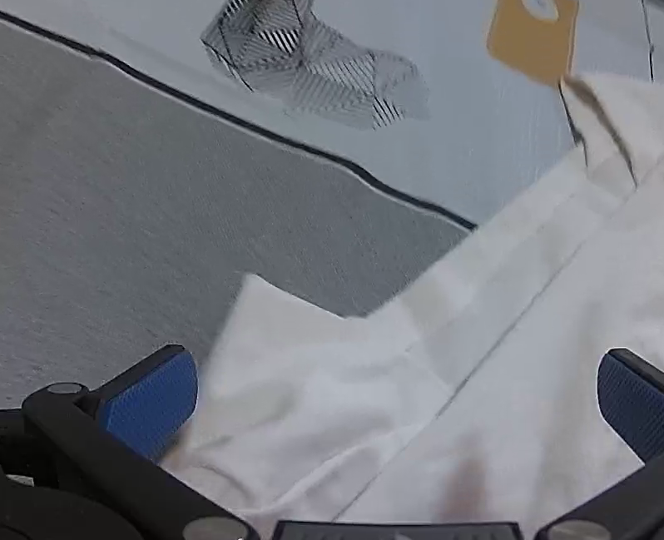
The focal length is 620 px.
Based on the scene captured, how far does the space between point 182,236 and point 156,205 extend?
0.75 inches

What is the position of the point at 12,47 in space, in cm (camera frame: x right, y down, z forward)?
(-17.0, -11.0, 28.1)

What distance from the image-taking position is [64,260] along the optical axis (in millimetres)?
240

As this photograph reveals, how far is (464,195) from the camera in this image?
0.306m

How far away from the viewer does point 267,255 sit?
10.42 inches

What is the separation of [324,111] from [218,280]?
0.355 feet

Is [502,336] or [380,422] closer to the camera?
[380,422]

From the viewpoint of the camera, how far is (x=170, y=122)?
283mm

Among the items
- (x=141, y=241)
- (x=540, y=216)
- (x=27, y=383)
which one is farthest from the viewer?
(x=540, y=216)

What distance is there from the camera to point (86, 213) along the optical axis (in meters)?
0.252

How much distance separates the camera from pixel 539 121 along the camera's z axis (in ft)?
1.135

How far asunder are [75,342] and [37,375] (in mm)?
20

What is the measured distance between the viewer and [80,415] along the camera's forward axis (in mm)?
93

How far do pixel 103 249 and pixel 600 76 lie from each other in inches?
12.48

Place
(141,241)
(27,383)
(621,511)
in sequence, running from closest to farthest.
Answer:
(621,511)
(27,383)
(141,241)

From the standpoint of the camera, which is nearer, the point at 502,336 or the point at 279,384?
the point at 279,384

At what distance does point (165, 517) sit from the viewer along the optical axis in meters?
0.070

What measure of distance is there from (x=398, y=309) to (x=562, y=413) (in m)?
0.083

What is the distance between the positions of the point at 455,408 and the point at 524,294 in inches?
2.83

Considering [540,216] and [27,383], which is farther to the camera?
[540,216]

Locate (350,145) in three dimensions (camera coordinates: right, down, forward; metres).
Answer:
(0.009, -0.061, 0.303)

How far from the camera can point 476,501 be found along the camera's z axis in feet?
0.721

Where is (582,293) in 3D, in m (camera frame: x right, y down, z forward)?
(0.118, 0.012, 0.283)
